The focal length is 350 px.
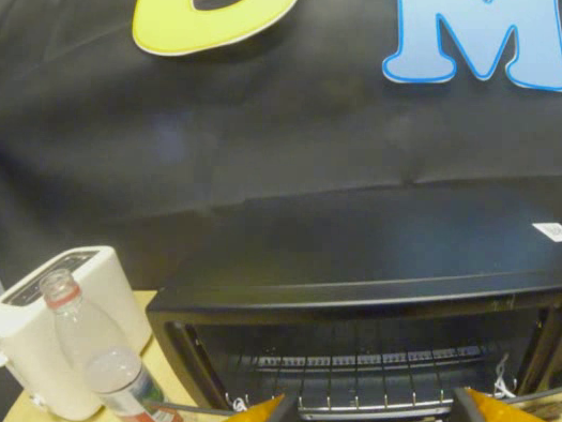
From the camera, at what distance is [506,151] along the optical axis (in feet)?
1.474

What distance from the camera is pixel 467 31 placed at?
410mm

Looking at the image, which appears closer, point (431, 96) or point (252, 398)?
point (252, 398)

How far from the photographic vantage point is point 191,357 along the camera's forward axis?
8.73 inches

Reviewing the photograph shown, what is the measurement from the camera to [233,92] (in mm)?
501

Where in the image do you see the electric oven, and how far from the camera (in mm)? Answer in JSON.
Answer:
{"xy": [397, 307], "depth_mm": 173}

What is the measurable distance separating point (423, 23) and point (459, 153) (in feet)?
0.811

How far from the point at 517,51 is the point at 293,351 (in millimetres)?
594

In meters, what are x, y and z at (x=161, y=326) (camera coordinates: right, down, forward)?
(-0.085, 0.083, 0.209)

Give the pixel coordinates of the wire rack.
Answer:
(365, 372)

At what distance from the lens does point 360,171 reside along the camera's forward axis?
0.507 meters

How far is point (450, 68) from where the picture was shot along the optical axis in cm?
43.5

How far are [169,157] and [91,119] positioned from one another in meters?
0.196

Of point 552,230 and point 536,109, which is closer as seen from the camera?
point 552,230

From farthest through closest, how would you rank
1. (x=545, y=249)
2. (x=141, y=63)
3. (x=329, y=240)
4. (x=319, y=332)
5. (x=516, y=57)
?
1. (x=141, y=63)
2. (x=516, y=57)
3. (x=319, y=332)
4. (x=329, y=240)
5. (x=545, y=249)

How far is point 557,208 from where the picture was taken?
452 millimetres

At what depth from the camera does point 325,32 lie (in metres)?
0.452

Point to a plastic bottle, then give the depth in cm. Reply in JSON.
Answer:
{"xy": [108, 361], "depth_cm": 21.6}

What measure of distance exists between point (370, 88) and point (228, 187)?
278 mm

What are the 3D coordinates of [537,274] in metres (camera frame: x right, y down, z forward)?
(0.157, 0.042, 0.164)

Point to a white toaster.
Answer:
[49, 329]
